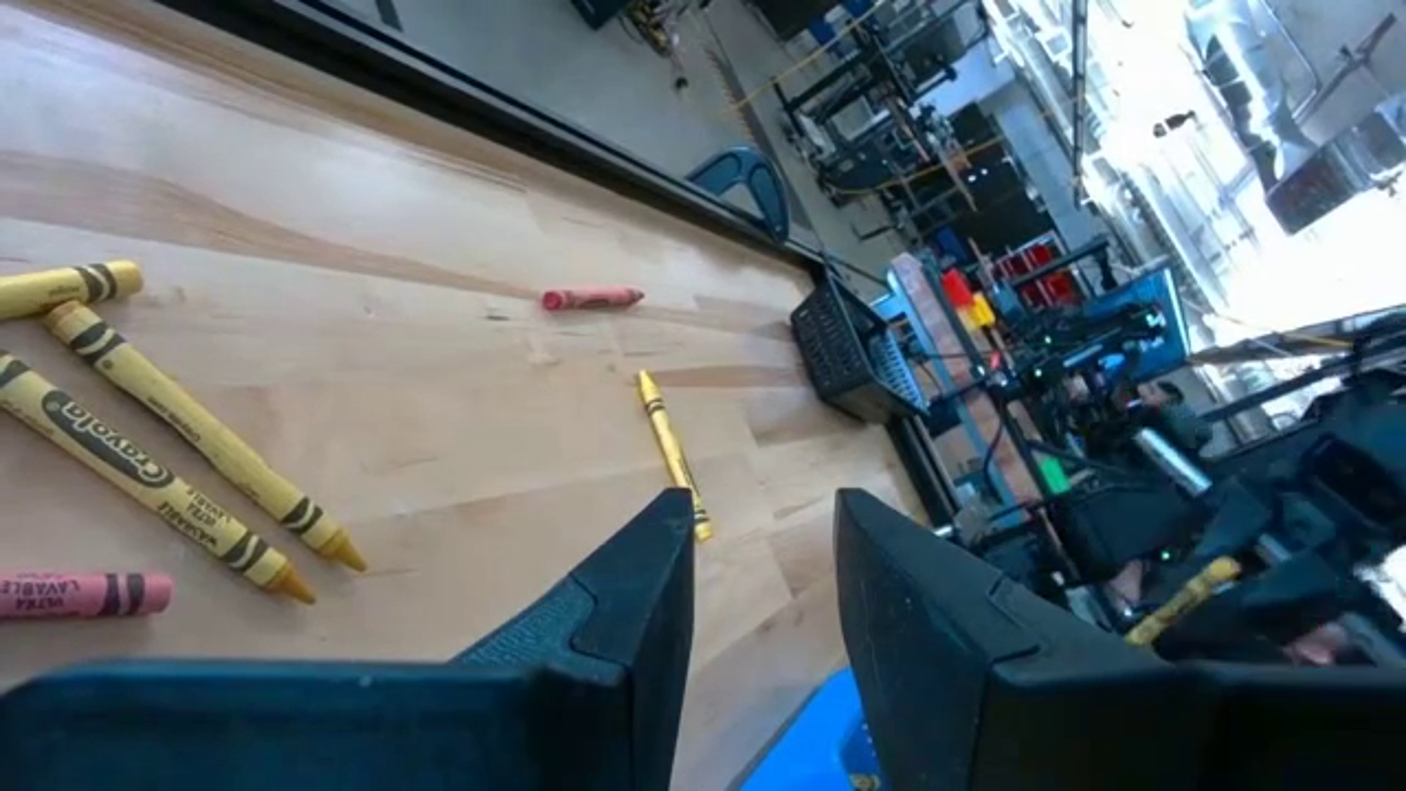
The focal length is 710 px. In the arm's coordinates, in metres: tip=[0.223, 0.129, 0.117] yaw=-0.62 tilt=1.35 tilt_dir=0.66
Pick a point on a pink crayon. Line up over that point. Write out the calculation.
Pink crayon: at (40, 594)
Going straight down, the gripper lands at: (296, 758)
Error right in the image ≈ -0.062 m
Error up in the image ≈ 0.008 m
Image right, in the arm's axes = (cos(yaw), sin(yaw)) = (cos(-0.62), sin(-0.62)) = (0.814, -0.581)
Image up, in the arm's axes = (-sin(yaw), cos(yaw)) = (0.581, 0.814)
Move = error right · image right + error up · image up = -0.062 · (0.814, -0.581) + 0.008 · (0.581, 0.814) = (-0.046, 0.043) m
Target = tip + move = (0.223, 0.129) + (-0.046, 0.043) = (0.177, 0.172) m
Length of the move = √((-0.046)² + 0.043²) = 0.063 m
Lined up before the move (within 0.02 m)? 0.063 ≥ 0.02, so no
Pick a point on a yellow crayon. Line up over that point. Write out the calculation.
Yellow crayon: at (75, 326)
Going straight down, the gripper lands at: (296, 758)
Error right in the image ≈ -0.093 m
Error up in the image ≈ 0.065 m
Image right, in the arm's axes = (cos(yaw), sin(yaw)) = (cos(-0.62), sin(-0.62)) = (0.814, -0.581)
Image up, in the arm's axes = (-sin(yaw), cos(yaw)) = (0.581, 0.814)
Move = error right · image right + error up · image up = -0.093 · (0.814, -0.581) + 0.065 · (0.581, 0.814) = (-0.038, 0.107) m
Target = tip + move = (0.223, 0.129) + (-0.038, 0.107) = (0.185, 0.236) m
Length of the move = √((-0.038)² + 0.107²) = 0.114 m
Lined up before the move (within 0.02 m)? 0.114 ≥ 0.02, so no
